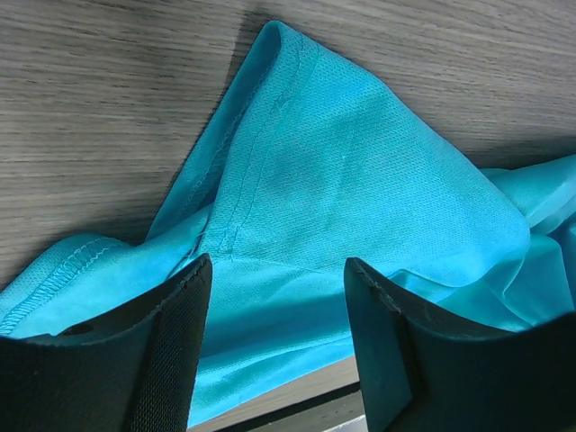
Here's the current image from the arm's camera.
Depth of point (291, 403) from the viewer? No need to be exact.
0.41 meters
Say which is more distant from the camera: point (298, 275) or point (137, 178).
point (298, 275)
What's the camera depth reading for point (268, 146)? No need to be exact.
0.15 meters
I want to know how far point (9, 181) is from the camera. No need to be exact.
0.13 meters
What's the z-distance of point (293, 157) from the camera? No need to be exact.
0.16 meters
Where along the depth axis is point (301, 148), counting from the camera? No need to be exact.
0.15 meters
